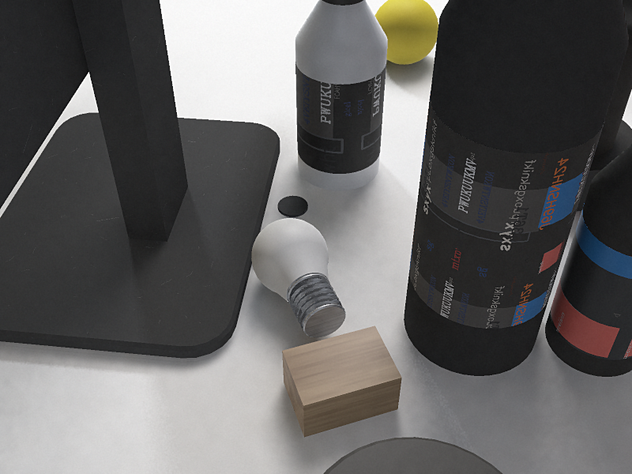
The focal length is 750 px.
Estimate the distance from the camera to the block near (340, 380). (Unit: metres) Reply in plain English.
Answer:
The block near (340, 380) lies at roughly 0.371 metres from the camera.
Estimate the distance from the camera to the ball near (408, 29). (Unit: metres) Reply in plain English.
Answer:
The ball near (408, 29) lies at roughly 0.605 metres from the camera.
Estimate the distance from the camera to the bulb near (299, 273). (Unit: metres) Reply in plain English.
Answer:
The bulb near (299, 273) lies at roughly 0.414 metres from the camera.
Estimate the distance from the camera to the point at (619, 213). (Unit: metres) Reply in plain English.
Answer:
The point at (619, 213) lies at roughly 0.340 metres from the camera.
Estimate the distance from the camera to the coin near (292, 206). (Unit: metres) Reply in plain English.
Answer:
The coin near (292, 206) lies at roughly 0.507 metres from the camera.
Estimate the distance from the camera to the point at (95, 86). (Unit: metres) Reply in plain English.
Answer:
The point at (95, 86) lies at roughly 0.396 metres from the camera.
Tell me if the point at (47, 296) is nearer to the camera than 0.3 metres. (Y/N)
Answer:
N.
How distant is the block near (340, 380) from the coin near (292, 206), in metres? Reply in plain English.
Answer:
distance from the coin near (292, 206) to the block near (340, 380) is roughly 0.166 metres
